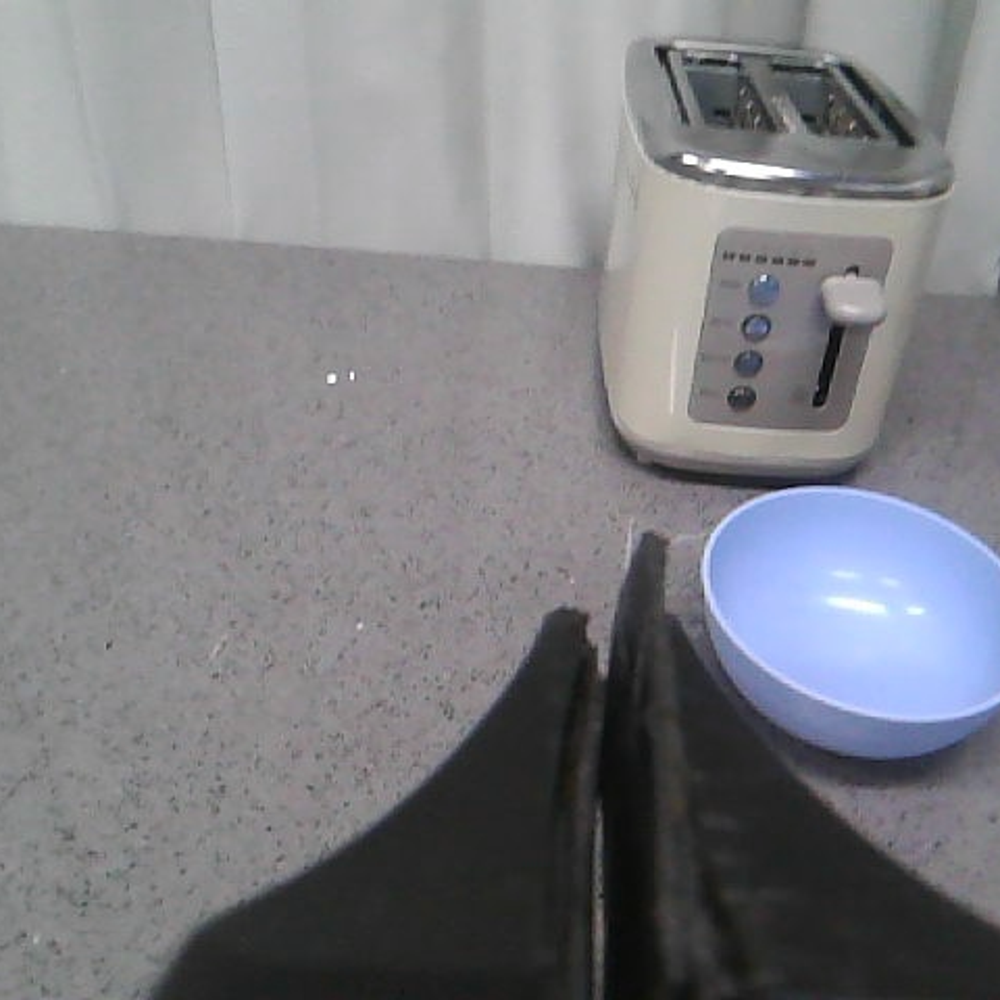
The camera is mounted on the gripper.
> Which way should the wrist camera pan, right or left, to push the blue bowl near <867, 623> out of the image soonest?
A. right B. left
B.
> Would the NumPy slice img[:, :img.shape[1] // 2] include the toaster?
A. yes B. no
B.
